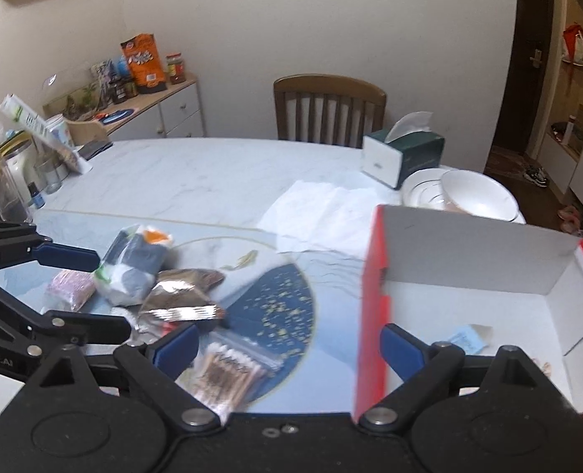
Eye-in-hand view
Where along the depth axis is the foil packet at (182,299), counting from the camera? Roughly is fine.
Looks like 30 cm.
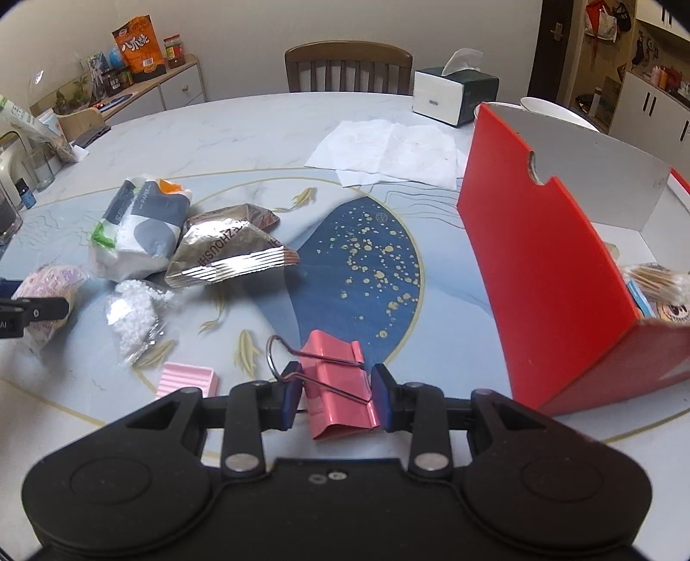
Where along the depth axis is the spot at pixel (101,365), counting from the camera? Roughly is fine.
Looks like 19 cm.
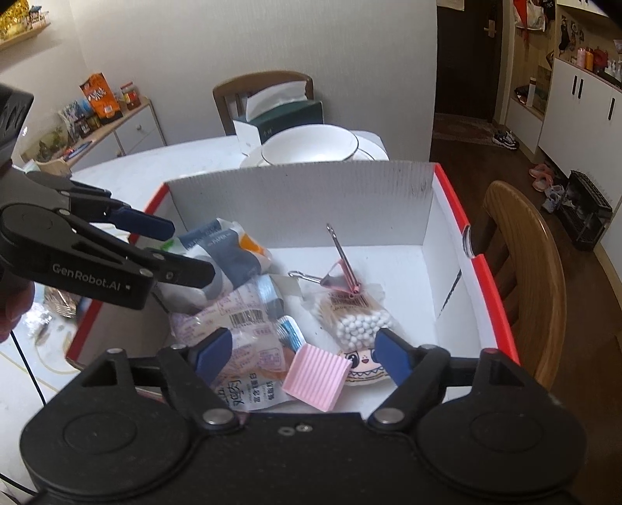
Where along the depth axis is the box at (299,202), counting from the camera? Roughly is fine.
Looks like 29 cm.
